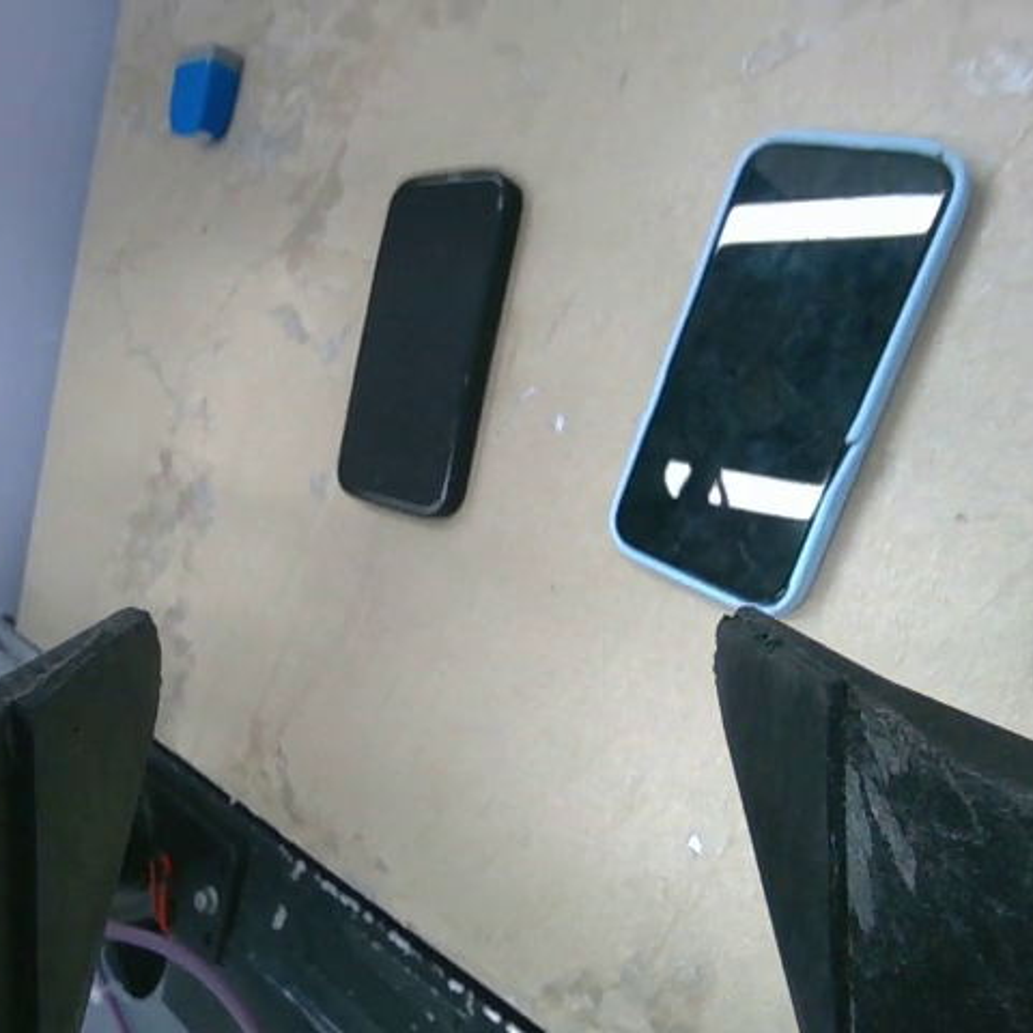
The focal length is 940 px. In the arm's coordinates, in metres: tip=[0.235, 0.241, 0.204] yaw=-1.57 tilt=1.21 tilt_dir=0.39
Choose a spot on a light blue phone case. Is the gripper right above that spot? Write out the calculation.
Light blue phone case: at (909, 145)
Where the gripper would land: (885, 648)
Error right in the image ≈ 0.023 m
Error up in the image ≈ 0.149 m
Image right, in the arm's axes = (cos(yaw), sin(yaw)) = (cos(-1.57), sin(-1.57)) = (0.001, -1.000)
Image up, in the arm's axes = (-sin(yaw), cos(yaw)) = (1.000, 0.001)
Move = error right * image right + error up * image up = 0.023 * (0.001, -1.000) + 0.149 * (1.000, 0.001) = (0.149, -0.023) m
Target = tip + move = (0.235, 0.241) + (0.149, -0.023) = (0.384, 0.218) m
Distance to move = sqrt(0.149^2 + (-0.023)^2) = 0.151 m
Lined up (within 0.02 m)? 0.151 >= 0.02, so no
